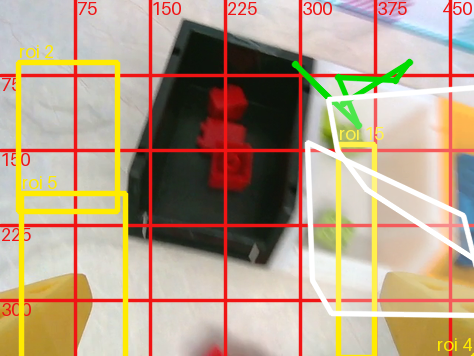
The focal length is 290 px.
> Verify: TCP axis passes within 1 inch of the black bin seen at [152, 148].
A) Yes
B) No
B
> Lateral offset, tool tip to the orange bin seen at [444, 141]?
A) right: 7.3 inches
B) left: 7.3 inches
A
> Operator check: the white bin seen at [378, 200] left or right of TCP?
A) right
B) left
A
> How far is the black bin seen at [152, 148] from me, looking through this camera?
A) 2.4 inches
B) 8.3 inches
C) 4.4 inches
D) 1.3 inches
B
